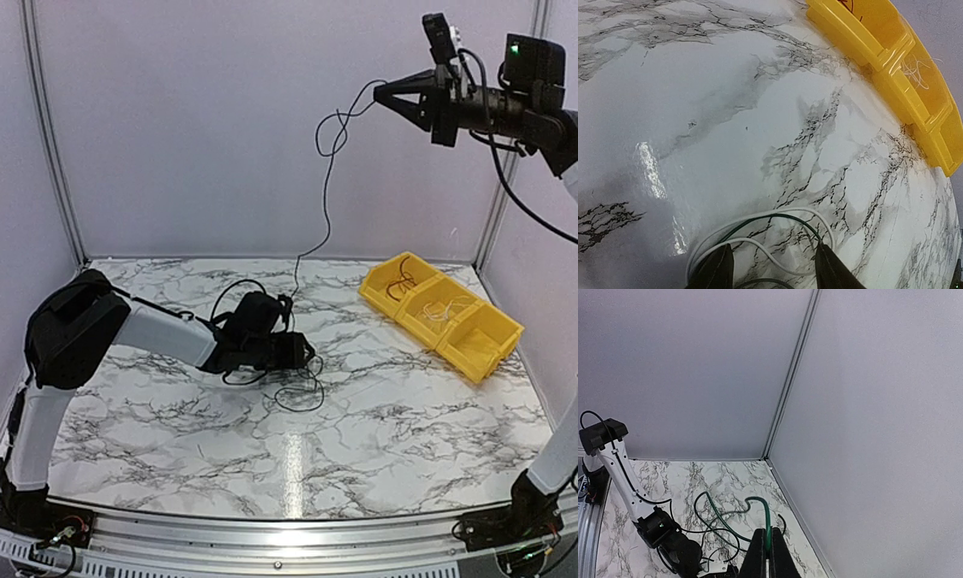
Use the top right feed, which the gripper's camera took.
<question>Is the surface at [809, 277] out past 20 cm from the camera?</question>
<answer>No.</answer>
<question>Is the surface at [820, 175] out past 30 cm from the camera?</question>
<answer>No.</answer>
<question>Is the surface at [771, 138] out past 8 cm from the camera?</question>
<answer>Yes.</answer>
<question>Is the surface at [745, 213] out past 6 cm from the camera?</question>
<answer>Yes.</answer>
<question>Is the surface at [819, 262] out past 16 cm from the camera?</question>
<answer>No.</answer>
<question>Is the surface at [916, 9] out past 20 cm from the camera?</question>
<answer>Yes.</answer>
